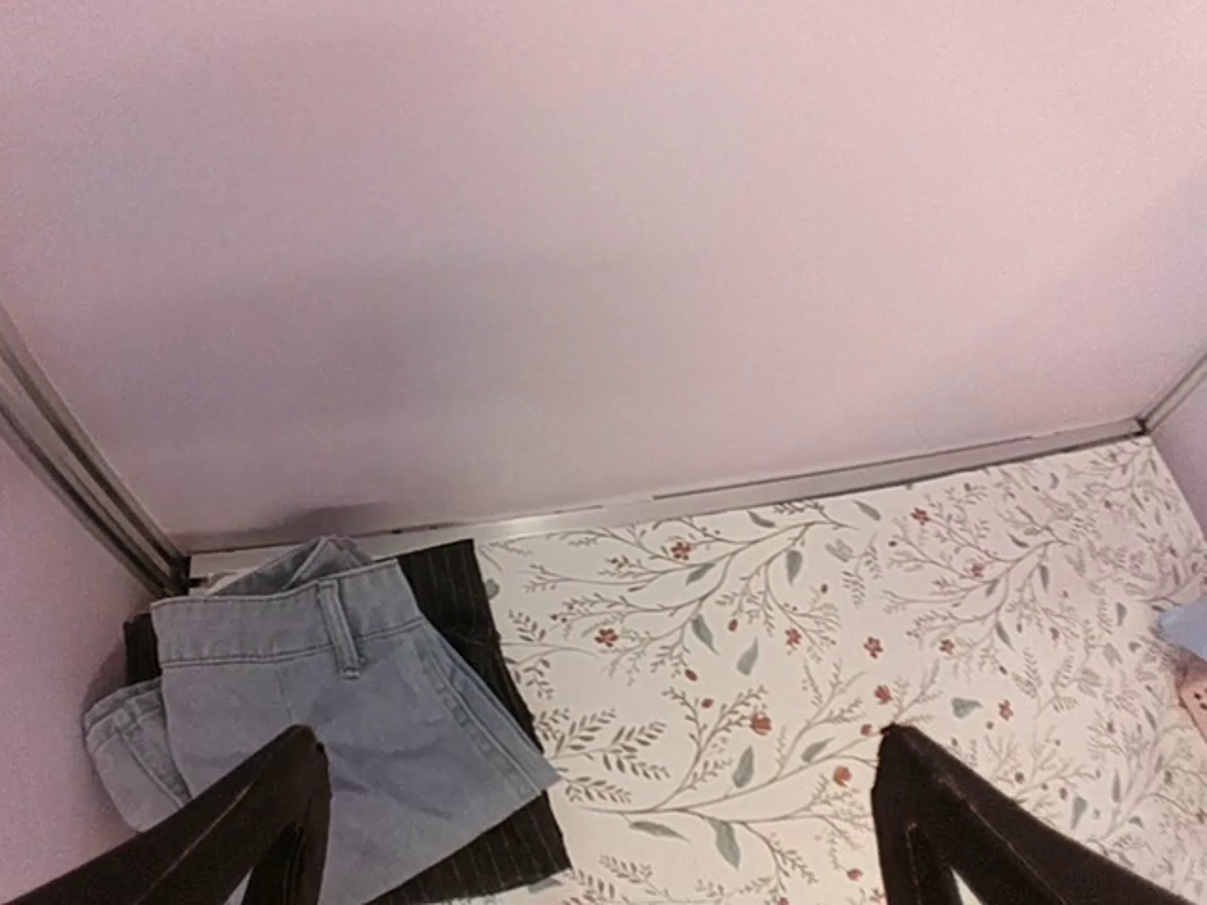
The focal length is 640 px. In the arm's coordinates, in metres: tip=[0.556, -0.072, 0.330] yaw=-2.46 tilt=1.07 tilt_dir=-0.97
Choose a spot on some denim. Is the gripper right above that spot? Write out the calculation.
Denim: at (336, 655)
Going straight down, the gripper lands at: (528, 823)
Error right in the picture ≈ -0.116 m
Error up in the picture ≈ 0.085 m
Picture right, in the arm's axes = (cos(yaw), sin(yaw)) = (cos(-2.46), sin(-2.46)) = (-0.777, -0.630)
Picture up, in the arm's axes = (-sin(yaw), cos(yaw)) = (0.630, -0.777)
Move = error right · picture right + error up · picture up = -0.116 · (-0.777, -0.630) + 0.085 · (0.630, -0.777) = (0.144, 0.007) m
Target = tip + move = (0.556, -0.072) + (0.144, 0.007) = (0.700, -0.065) m
Length of the move = √(0.144² + 0.007²) = 0.144 m
Lined up (within 0.02 m)? 0.144 ≥ 0.02, so no
